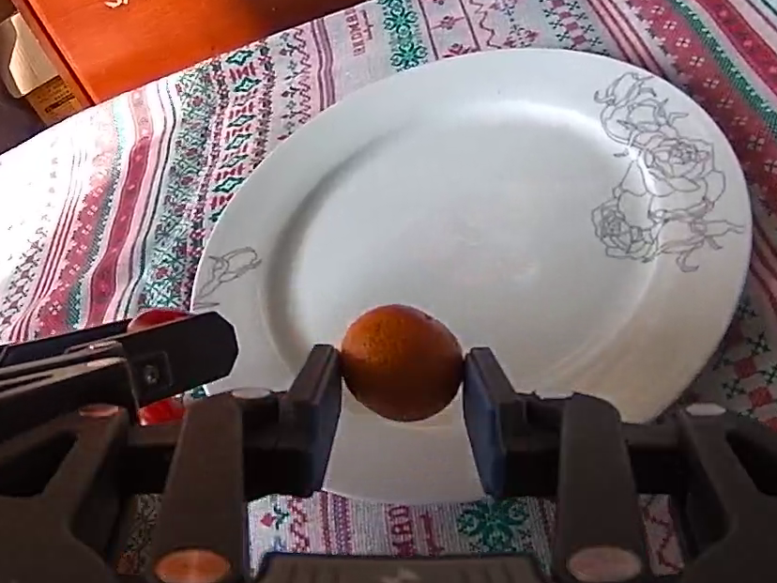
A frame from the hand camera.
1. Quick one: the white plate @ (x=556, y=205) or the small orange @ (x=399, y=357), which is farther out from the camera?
The white plate.
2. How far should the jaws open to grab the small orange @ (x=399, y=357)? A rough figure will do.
1 inch.
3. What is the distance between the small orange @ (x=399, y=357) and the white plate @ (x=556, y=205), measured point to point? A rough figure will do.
5 inches.
